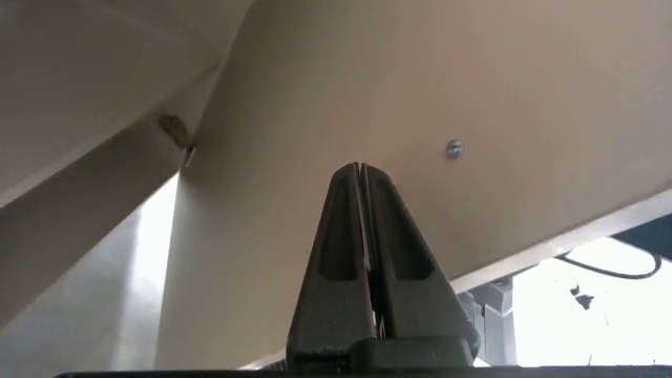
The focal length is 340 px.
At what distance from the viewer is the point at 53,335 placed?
55.0 cm

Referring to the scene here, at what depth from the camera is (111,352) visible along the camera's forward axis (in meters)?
0.591

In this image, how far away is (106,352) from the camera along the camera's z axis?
0.586 metres

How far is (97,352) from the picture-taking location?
57.8 centimetres

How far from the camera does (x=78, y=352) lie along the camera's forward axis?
0.562 metres
